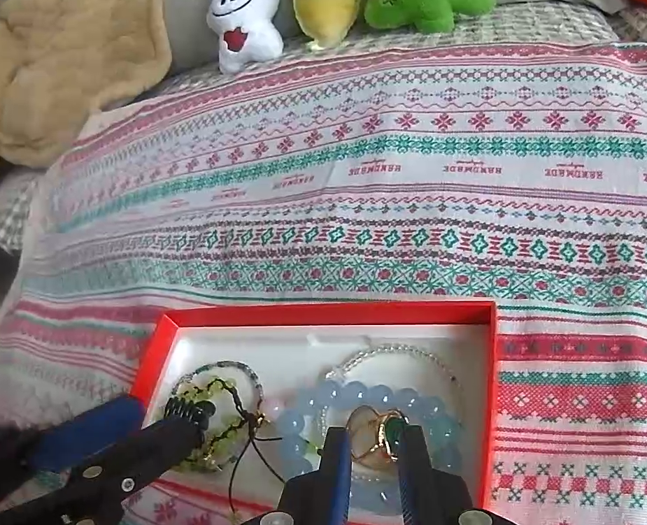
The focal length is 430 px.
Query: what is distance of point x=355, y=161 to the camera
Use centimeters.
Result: 32.8 centimeters
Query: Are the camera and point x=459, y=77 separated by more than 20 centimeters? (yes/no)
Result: Yes
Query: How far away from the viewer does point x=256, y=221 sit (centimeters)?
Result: 32.2 centimeters
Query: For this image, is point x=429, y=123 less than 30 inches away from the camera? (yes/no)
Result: Yes
